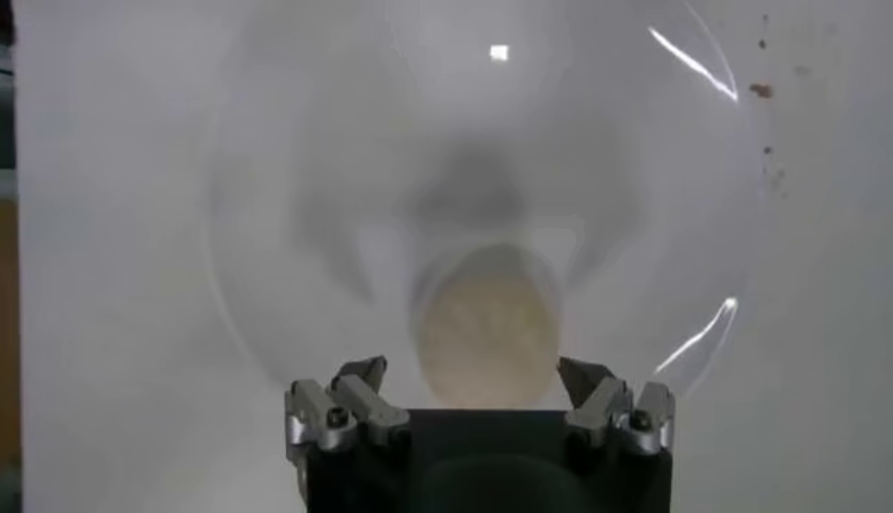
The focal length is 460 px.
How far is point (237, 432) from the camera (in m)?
0.27
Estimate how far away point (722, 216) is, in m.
0.27
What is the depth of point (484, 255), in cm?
27.5
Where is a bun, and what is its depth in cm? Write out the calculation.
Pixel: (486, 328)
Edge pixels: (417, 342), (557, 342)
Apparent span = 557 - 417 = 140 px
True span ≈ 8.4 cm
Depth = focal length * true span / apparent span = 460 * 8.4 / 140 = 27.6 cm
